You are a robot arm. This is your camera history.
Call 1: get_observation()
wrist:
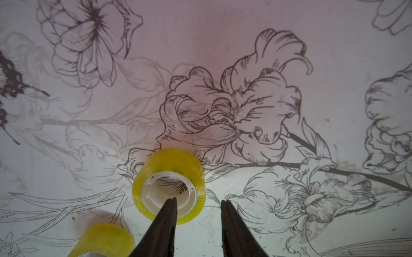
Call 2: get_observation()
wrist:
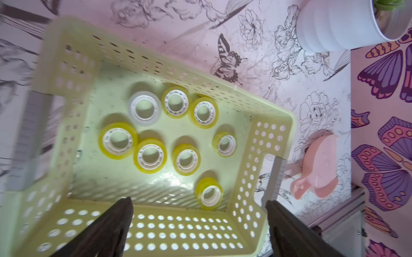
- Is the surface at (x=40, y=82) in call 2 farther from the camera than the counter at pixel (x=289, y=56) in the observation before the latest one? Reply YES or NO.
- YES
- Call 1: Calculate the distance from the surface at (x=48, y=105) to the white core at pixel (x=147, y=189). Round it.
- About 8 centimetres
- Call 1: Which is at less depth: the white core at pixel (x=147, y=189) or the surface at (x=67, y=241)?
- The white core at pixel (x=147, y=189)
